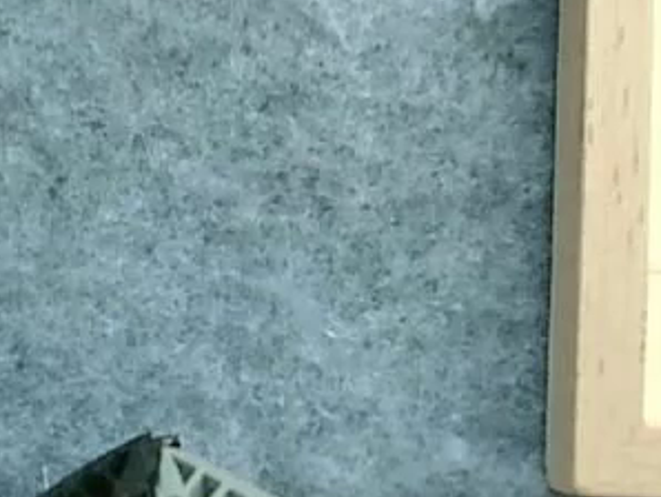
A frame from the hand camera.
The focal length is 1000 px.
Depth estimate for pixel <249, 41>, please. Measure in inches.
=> The camera is 5.4 inches from pixel <249, 41>.
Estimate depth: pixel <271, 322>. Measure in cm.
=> Its depth is about 13.2 centimetres.
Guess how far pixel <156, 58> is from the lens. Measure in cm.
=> Approximately 13.3 centimetres.
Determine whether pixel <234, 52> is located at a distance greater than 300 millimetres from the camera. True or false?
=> False
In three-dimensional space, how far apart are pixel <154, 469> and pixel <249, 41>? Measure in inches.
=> I'd say 2.3 inches.
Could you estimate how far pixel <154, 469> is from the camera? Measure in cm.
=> It's 11.8 centimetres away.
